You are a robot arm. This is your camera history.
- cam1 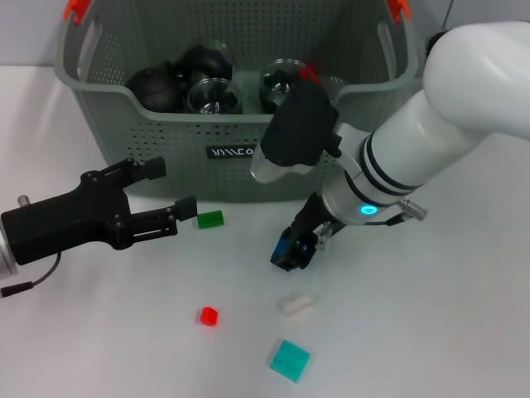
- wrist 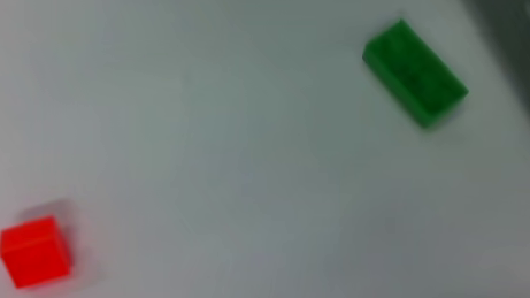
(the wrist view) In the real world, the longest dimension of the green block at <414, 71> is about 3.3cm.
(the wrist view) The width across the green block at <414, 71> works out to 1.9cm.
